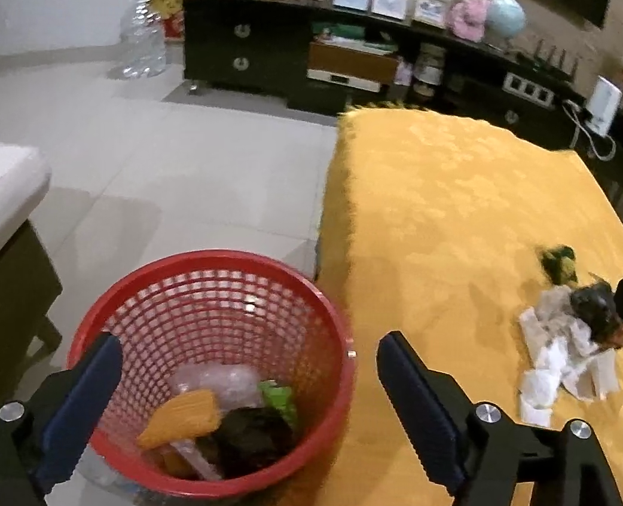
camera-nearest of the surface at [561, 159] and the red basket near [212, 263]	red basket near [212, 263]
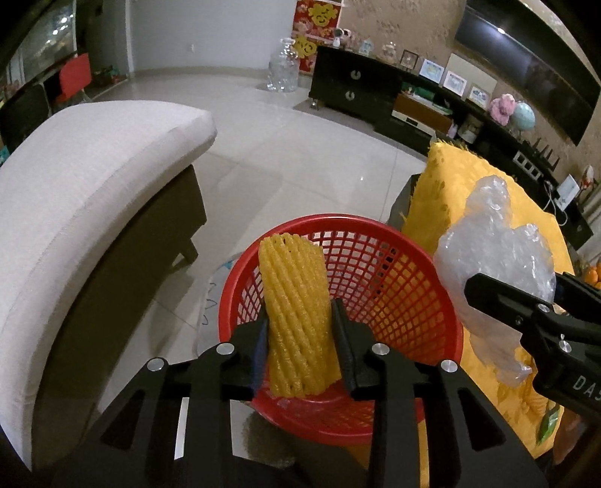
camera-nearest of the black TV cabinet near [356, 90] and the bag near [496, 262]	bag
